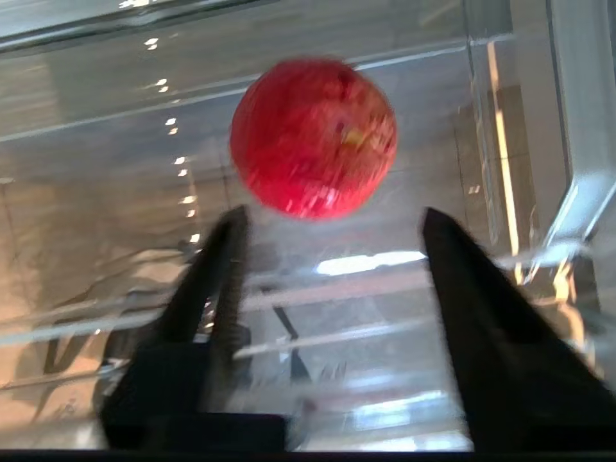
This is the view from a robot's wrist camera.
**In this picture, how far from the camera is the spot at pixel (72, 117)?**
30.6 centimetres.

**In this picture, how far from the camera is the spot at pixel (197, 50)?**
30.1 centimetres.

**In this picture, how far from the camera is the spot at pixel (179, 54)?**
30.2 centimetres.

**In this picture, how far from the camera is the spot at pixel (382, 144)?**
18.2 centimetres.

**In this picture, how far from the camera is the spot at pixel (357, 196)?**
18.4 centimetres.

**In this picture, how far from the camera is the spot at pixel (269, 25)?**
29.9 centimetres.

